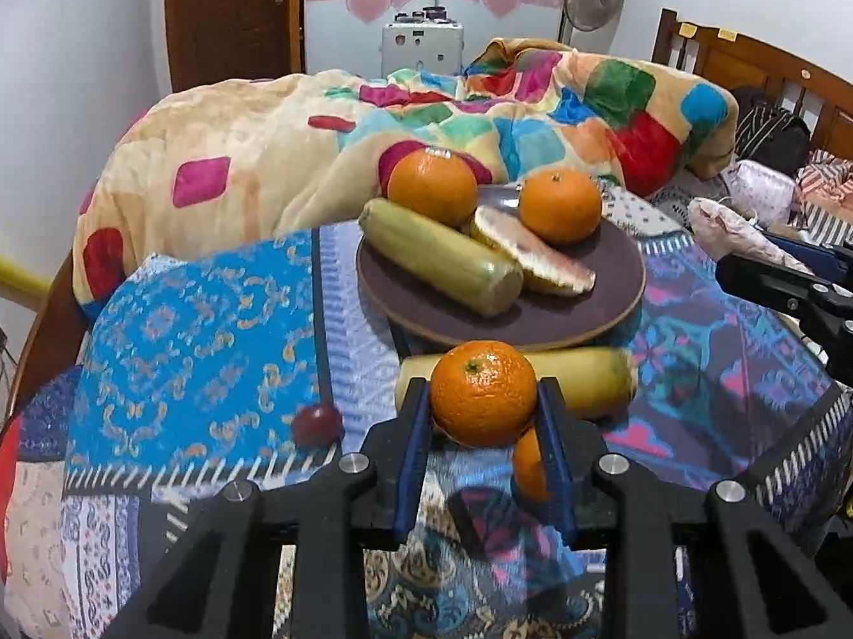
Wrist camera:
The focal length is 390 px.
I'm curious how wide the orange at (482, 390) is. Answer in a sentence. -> That'd be about 31 millimeters.
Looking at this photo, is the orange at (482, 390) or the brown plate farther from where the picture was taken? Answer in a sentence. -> My answer is the brown plate.
